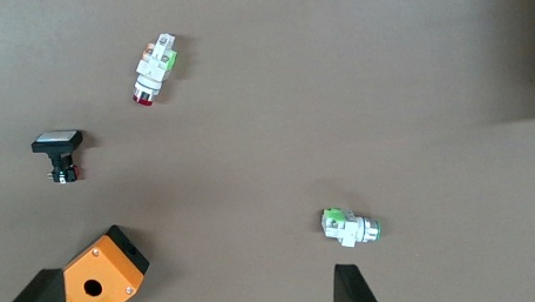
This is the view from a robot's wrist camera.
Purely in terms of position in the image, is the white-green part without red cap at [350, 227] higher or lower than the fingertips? higher
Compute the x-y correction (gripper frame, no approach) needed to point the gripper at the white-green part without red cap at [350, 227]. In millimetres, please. 144 millimetres right, 106 millimetres down
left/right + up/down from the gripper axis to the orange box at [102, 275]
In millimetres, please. 136 millimetres left, 162 millimetres down
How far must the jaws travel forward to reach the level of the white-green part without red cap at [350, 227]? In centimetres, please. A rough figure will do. approx. 34 centimetres
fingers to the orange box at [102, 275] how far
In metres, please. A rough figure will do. approx. 0.40 metres
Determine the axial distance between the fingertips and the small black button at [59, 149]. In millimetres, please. approx. 358 millimetres
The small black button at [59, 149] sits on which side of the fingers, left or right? left
